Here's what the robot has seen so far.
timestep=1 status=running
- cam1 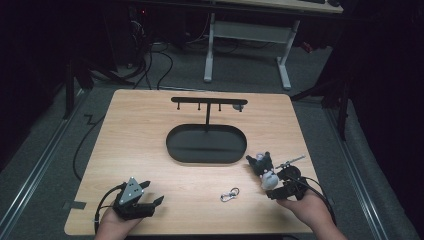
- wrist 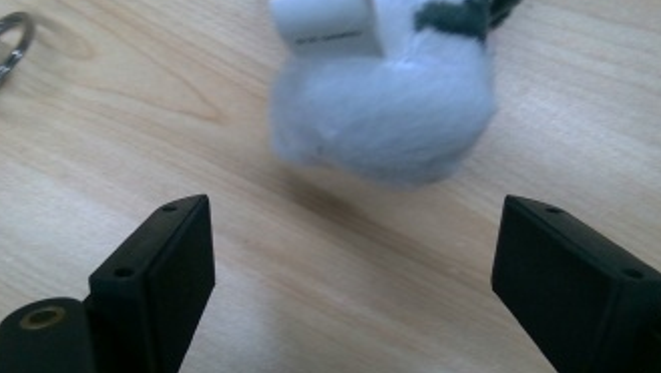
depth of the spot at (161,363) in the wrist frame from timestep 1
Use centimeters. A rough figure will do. Estimated at 7 cm.
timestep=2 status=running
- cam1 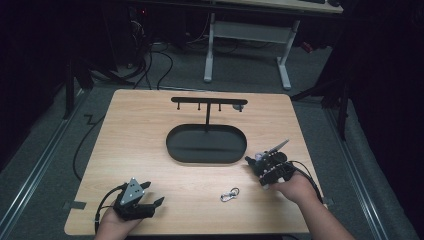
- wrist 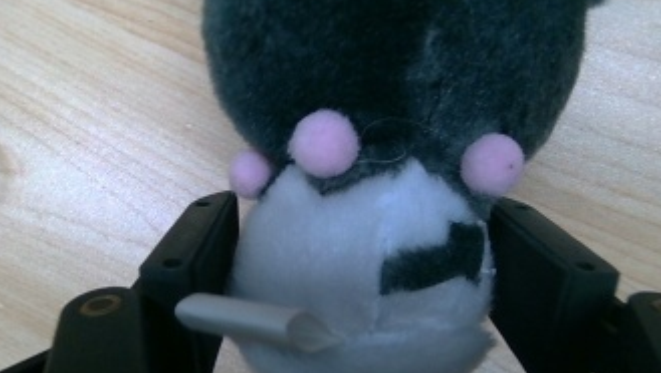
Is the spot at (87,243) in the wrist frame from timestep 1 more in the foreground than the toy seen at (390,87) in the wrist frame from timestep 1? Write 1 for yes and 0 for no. 0
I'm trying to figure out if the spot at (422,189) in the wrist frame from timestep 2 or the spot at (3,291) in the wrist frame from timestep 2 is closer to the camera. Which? The spot at (422,189) in the wrist frame from timestep 2 is the nearer one.
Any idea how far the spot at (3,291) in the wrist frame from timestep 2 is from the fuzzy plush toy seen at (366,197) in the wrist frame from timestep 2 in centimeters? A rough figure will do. Best guess: 12 cm.
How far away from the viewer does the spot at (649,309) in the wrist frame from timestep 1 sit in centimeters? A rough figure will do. Estimated at 7 cm.
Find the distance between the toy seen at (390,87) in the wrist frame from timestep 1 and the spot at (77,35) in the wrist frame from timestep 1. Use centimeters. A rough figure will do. It's about 12 cm.
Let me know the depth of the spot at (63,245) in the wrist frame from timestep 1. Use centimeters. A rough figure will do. Roughly 14 cm from the viewpoint.
